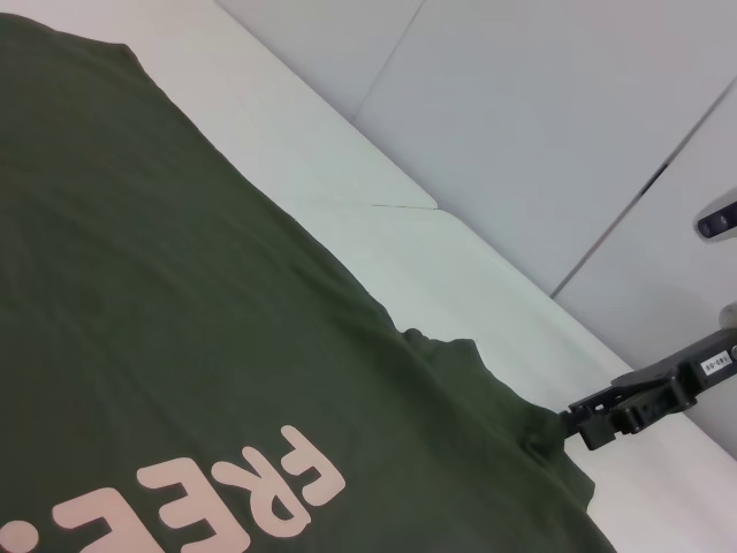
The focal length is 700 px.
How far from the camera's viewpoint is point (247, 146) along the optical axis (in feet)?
2.267

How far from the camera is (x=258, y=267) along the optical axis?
1.656 ft

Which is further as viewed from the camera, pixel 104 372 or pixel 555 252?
pixel 555 252

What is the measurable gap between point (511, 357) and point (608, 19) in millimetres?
406

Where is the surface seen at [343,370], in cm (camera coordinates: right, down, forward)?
(-1.1, 5.9, 46.1)

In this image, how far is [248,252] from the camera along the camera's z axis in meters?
0.515

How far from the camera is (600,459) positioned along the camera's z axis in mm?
568

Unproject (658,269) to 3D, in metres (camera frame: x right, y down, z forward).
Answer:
(0.327, -0.013, 0.778)

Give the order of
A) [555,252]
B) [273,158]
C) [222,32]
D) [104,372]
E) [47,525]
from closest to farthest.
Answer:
[47,525]
[104,372]
[273,158]
[555,252]
[222,32]

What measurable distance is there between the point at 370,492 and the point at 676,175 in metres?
0.550

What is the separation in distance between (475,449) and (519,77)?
532 mm

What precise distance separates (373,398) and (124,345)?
0.164 metres

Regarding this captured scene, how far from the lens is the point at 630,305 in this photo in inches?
31.57

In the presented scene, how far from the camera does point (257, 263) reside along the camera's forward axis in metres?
0.508

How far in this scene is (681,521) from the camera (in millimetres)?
558

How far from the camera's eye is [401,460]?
41.7 centimetres

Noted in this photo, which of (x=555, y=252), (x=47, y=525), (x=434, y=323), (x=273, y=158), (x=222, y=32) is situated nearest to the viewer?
(x=47, y=525)

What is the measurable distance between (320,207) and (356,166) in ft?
0.617

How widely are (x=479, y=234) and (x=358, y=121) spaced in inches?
9.52

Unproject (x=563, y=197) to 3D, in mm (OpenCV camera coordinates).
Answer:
(239, -98, 829)

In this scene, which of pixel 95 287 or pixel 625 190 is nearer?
pixel 95 287

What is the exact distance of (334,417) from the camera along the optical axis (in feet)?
1.361

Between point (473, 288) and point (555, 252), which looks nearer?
point (473, 288)
